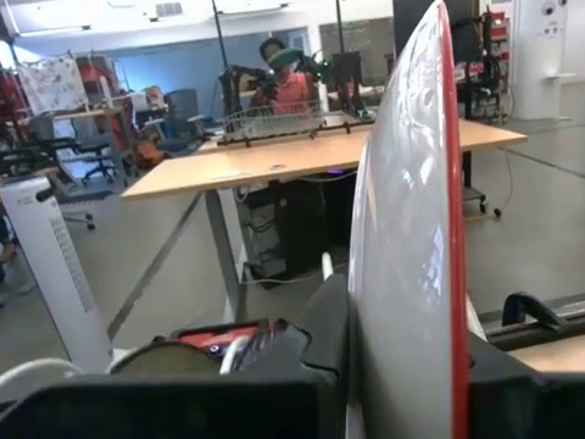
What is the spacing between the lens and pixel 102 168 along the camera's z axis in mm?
5158

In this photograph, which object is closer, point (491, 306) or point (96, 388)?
point (96, 388)

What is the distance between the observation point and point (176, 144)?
499.7 centimetres

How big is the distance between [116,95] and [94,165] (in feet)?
2.997

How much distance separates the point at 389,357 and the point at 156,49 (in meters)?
5.401

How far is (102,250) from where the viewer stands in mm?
3367

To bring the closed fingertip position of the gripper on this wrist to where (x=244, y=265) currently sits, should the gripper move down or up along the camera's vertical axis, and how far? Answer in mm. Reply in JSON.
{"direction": "down", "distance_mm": 270}

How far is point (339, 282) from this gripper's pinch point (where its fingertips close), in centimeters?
1.3

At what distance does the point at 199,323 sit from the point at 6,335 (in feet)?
3.933

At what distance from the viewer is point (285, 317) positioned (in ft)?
6.721

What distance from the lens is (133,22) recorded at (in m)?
4.731

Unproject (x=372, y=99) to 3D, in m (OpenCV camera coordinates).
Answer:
(0.599, -0.893, 2.900)

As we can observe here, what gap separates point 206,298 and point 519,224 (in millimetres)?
2132

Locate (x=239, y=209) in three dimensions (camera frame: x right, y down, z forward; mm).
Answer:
(-304, -60, 2368)

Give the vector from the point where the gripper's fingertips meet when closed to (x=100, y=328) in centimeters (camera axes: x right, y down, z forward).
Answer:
(-88.6, 47.7, 175.9)

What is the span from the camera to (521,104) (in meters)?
5.062

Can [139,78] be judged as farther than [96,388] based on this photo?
Yes

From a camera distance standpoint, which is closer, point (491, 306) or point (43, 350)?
point (491, 306)

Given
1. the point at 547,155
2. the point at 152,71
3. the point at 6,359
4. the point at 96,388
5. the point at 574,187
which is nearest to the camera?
the point at 96,388

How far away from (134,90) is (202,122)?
38.14 inches

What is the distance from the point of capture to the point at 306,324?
0.243 feet

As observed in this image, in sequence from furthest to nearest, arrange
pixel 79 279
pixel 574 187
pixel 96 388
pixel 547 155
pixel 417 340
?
pixel 547 155 → pixel 574 187 → pixel 79 279 → pixel 417 340 → pixel 96 388

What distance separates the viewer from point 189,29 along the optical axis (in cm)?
469.5

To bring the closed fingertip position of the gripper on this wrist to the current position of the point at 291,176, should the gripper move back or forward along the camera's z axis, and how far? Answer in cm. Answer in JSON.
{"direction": "forward", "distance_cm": 159.3}

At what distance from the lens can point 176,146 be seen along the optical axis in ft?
16.470

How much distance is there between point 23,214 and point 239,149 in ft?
3.572

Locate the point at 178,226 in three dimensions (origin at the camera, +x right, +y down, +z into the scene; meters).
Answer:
(-1.008, 0.061, 3.643)
